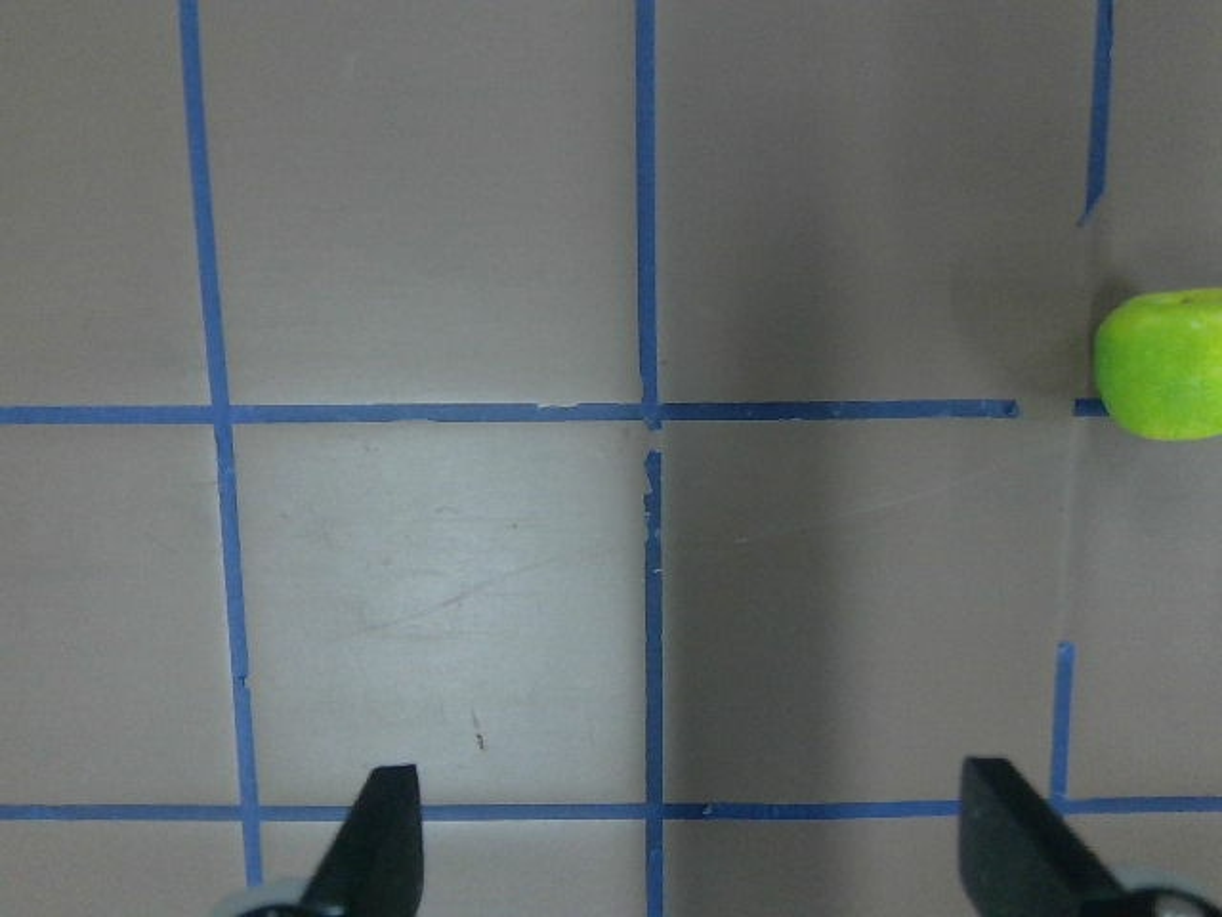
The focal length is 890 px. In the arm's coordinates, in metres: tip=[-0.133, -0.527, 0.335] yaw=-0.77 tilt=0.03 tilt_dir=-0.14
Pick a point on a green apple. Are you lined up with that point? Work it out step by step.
Green apple: at (1159, 342)
Going straight down, the gripper lands at: (630, 504)
Offset right in the image ≈ 0.257 m
Offset up in the image ≈ 0.084 m
Image right, in the arm's axes = (cos(yaw), sin(yaw)) = (cos(-0.77), sin(-0.77)) = (0.718, -0.696)
Image up, in the arm's axes = (-sin(yaw), cos(yaw)) = (0.696, 0.718)
Move = offset right × image right + offset up × image up = 0.257 × (0.718, -0.696) + 0.084 × (0.696, 0.718) = (0.243, -0.119) m
Target = tip + move = (-0.133, -0.527) + (0.243, -0.119) = (0.110, -0.646) m
Distance to move = √(0.243² + (-0.119)²) = 0.271 m
Lined up (within 0.02 m)? 0.271 ≥ 0.02, so no
